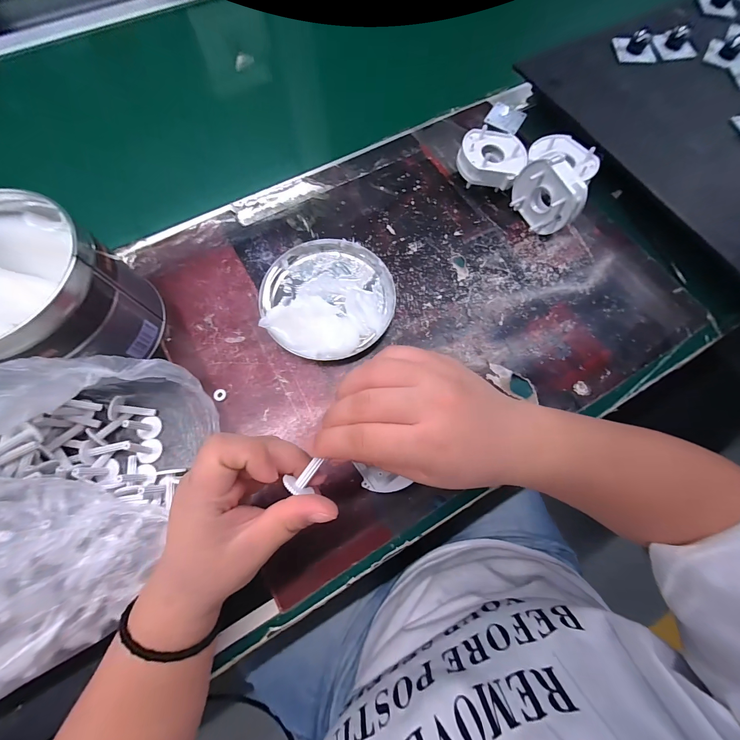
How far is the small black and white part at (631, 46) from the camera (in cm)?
38.4
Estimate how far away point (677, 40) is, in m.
0.378
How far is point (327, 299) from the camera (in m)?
0.291
